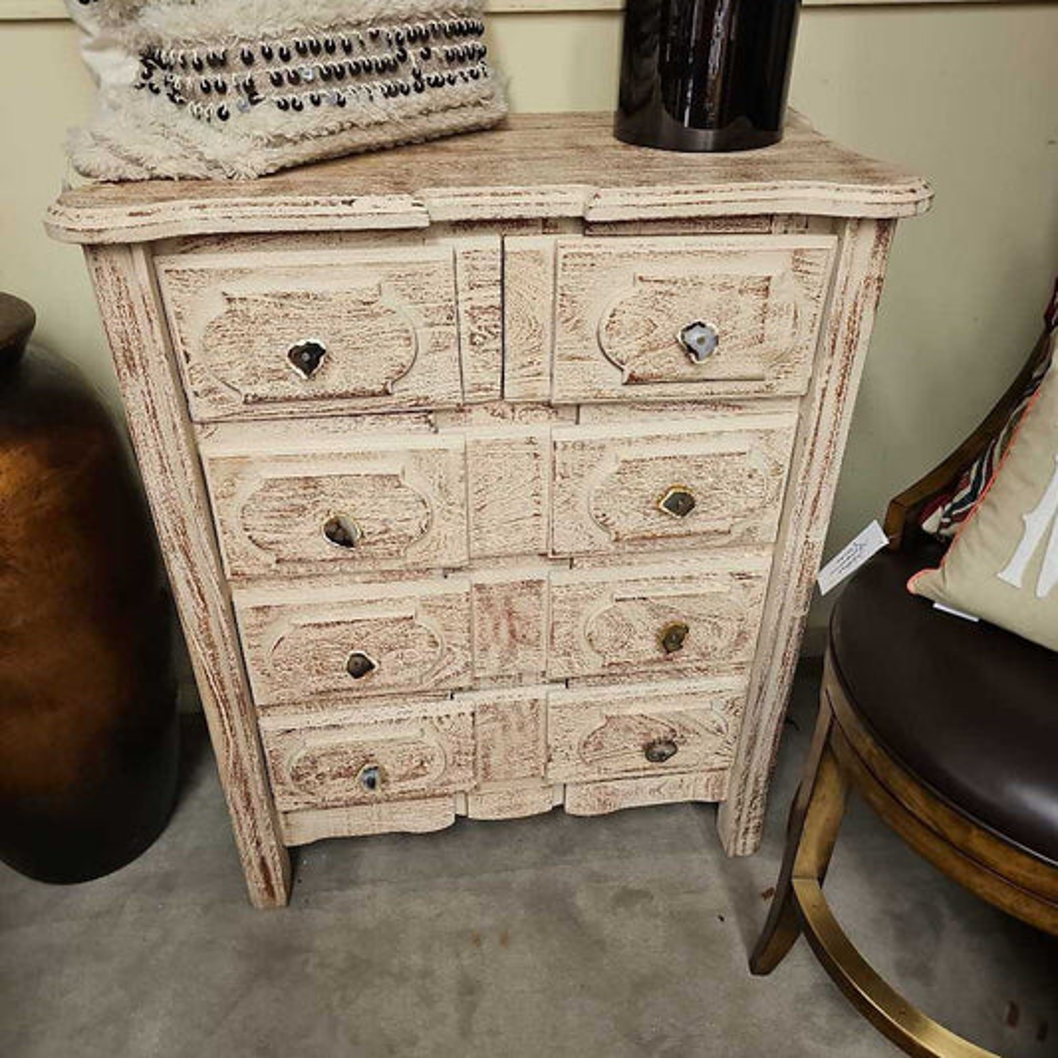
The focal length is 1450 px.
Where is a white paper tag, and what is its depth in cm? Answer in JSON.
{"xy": [852, 556], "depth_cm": 150.2}
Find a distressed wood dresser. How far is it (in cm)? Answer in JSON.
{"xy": [495, 461], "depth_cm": 139.0}
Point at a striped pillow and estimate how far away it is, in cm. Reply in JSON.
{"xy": [987, 461], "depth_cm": 146.5}
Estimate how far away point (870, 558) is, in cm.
151.1
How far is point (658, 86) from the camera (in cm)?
137.3
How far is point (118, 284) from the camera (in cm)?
125.7
